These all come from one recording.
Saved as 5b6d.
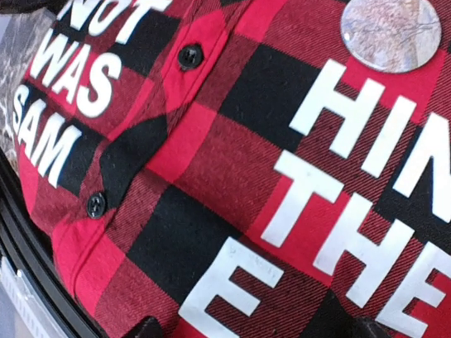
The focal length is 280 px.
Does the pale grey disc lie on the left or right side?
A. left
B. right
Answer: B.
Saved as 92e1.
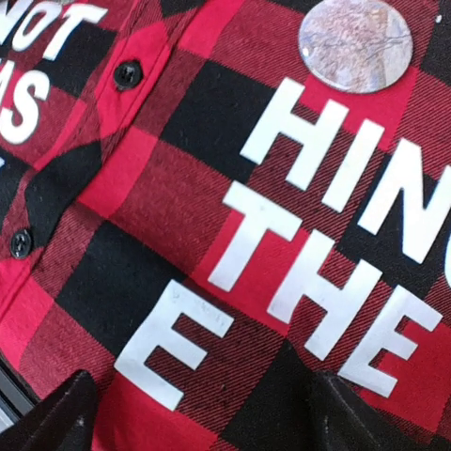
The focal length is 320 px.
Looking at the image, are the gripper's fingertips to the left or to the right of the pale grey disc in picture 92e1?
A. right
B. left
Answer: B.
